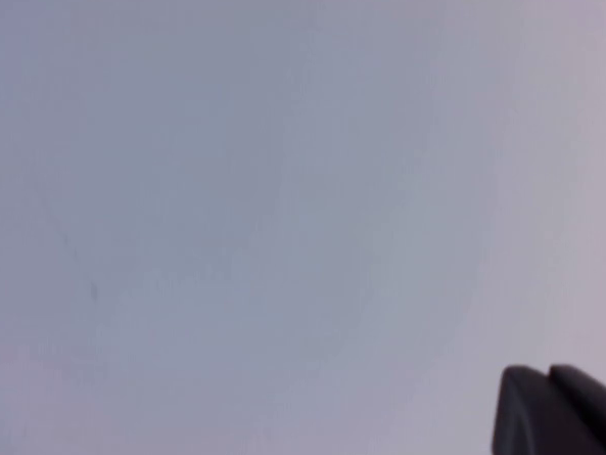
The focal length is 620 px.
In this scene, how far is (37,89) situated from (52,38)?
0.111 feet

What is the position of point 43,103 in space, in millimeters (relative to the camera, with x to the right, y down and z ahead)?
(-167, -80, 403)

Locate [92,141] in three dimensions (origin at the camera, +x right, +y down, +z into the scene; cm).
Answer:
(-13.8, -5.6, 41.0)

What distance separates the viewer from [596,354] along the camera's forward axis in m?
0.444

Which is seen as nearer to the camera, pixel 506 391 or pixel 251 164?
pixel 506 391

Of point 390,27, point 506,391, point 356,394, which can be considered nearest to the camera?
point 506,391

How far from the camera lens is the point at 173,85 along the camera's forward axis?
398 mm

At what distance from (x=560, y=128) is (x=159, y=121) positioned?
25.9 centimetres

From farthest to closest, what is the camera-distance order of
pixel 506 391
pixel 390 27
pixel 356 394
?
pixel 356 394
pixel 390 27
pixel 506 391

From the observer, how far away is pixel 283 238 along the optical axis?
0.426 meters

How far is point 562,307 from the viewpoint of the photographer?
1.431 feet

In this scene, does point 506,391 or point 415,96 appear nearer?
point 506,391

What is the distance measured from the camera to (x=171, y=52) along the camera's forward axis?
0.393 meters

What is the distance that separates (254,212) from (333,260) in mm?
64

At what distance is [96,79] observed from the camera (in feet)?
1.307

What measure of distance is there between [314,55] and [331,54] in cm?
1.1

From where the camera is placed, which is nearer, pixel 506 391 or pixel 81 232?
pixel 506 391

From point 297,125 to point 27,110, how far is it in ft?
0.574

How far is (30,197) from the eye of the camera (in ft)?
1.383

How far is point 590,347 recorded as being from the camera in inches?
17.45

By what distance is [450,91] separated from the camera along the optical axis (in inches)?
15.74

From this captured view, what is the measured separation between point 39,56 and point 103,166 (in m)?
0.077

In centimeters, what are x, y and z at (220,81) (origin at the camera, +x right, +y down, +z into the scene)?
(-5.3, -9.3, 39.8)
